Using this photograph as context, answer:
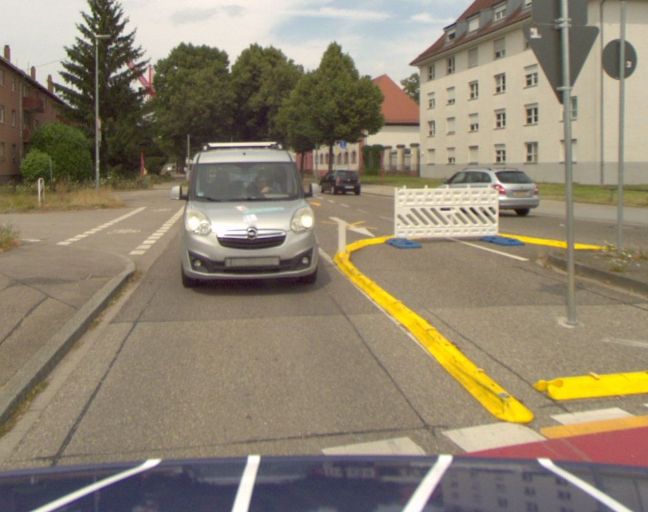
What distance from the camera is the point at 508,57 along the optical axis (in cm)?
4292

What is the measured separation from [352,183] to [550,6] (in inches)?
1047

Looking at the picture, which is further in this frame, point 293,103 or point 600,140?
point 293,103

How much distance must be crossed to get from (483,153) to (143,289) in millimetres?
43281

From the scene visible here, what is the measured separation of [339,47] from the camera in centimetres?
4314

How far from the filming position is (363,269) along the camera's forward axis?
9.10 metres

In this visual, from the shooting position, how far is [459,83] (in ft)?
163

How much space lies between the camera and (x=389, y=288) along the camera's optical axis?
7781 millimetres

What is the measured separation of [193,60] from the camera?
6810 centimetres

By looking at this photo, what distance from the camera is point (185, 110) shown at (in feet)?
194

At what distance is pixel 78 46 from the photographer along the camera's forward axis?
4598 cm

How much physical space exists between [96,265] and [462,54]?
46014 millimetres

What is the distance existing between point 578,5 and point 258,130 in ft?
222

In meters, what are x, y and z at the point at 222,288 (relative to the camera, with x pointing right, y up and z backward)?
(-1.21, -0.37, -6.49)

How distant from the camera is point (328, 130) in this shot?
4326 centimetres

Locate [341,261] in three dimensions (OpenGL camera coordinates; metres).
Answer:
(0.21, -0.06, -9.40)

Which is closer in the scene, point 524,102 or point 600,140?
point 600,140

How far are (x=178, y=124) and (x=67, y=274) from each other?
5380 centimetres

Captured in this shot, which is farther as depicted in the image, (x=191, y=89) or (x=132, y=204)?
(x=191, y=89)

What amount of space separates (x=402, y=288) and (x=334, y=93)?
37005 mm

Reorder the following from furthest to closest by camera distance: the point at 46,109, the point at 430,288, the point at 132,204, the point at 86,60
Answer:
the point at 46,109, the point at 86,60, the point at 132,204, the point at 430,288

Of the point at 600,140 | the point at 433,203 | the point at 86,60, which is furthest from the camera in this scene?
the point at 86,60

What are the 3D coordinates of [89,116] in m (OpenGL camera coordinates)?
(-19.09, 11.13, -42.73)
